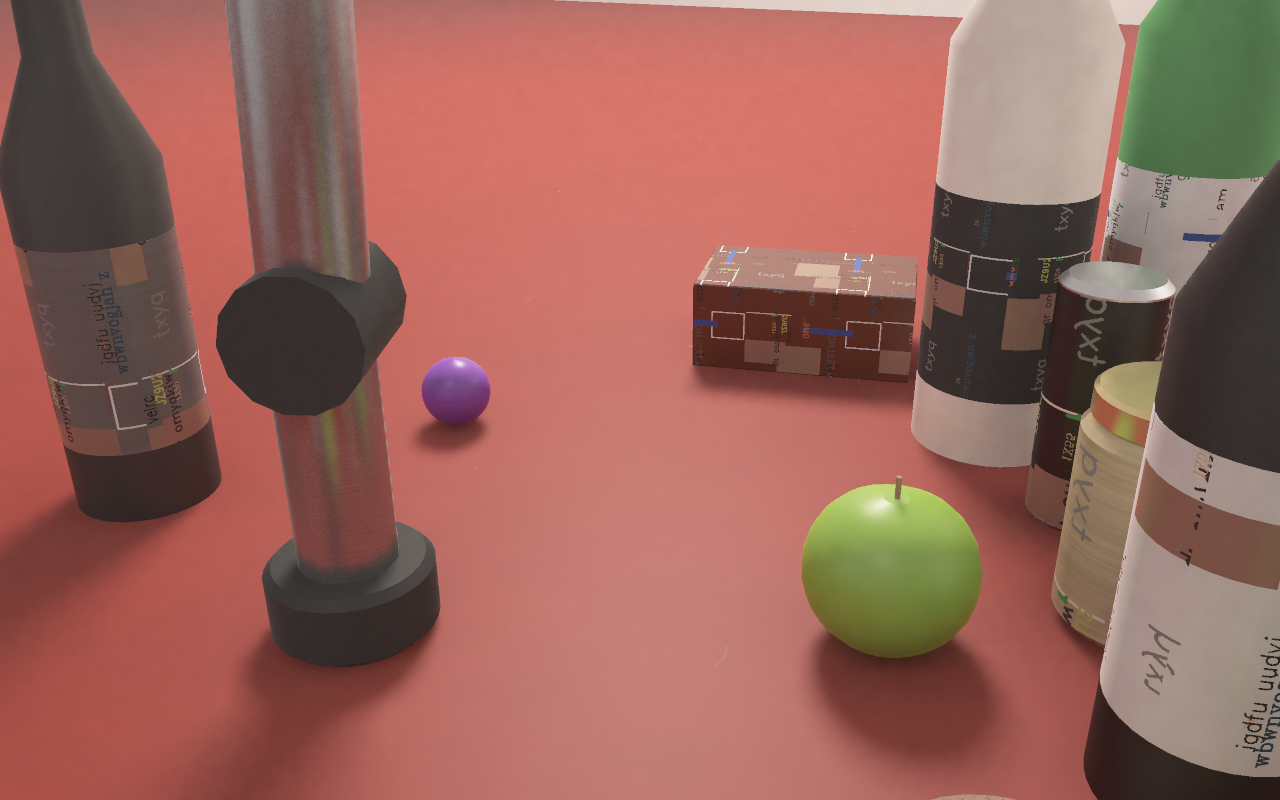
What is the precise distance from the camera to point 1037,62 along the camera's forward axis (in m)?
0.556

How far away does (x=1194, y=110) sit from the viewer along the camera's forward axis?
0.624m

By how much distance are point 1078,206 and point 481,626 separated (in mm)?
376

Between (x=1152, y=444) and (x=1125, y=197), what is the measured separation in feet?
1.180

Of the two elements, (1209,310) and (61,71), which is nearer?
(1209,310)

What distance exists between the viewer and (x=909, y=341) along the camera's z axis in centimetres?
74.7

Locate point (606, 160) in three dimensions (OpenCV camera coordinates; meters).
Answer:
(-0.042, -0.301, 1.404)

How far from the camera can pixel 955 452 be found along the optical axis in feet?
2.147

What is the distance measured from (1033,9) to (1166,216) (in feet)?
0.560

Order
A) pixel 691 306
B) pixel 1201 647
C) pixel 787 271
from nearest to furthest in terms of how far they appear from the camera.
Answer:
pixel 1201 647 < pixel 787 271 < pixel 691 306

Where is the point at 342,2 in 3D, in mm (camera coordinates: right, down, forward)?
(-106, -142, 397)

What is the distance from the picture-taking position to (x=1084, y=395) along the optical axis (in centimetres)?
54.6

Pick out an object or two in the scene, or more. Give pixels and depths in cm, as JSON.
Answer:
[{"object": "ball", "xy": [456, 390], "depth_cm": 68.1}]

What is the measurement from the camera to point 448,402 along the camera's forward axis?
682mm

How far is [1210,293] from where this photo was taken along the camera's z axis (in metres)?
0.333

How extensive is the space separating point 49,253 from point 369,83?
155.5cm

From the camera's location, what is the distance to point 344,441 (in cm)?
45.6

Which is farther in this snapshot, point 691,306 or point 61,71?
point 691,306
